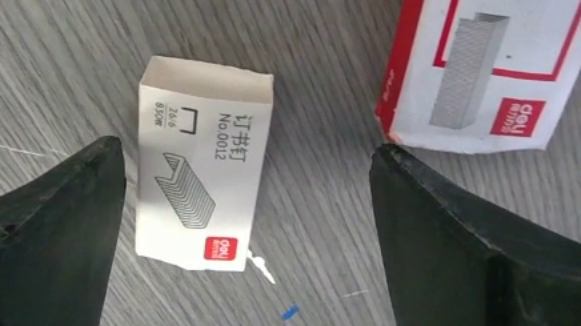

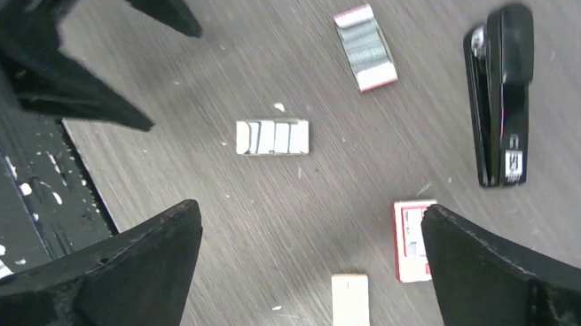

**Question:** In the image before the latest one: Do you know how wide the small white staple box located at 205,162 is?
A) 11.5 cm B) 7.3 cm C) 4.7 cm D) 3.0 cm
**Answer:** D)

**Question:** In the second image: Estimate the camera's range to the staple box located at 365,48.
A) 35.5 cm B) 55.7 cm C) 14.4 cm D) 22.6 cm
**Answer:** A)

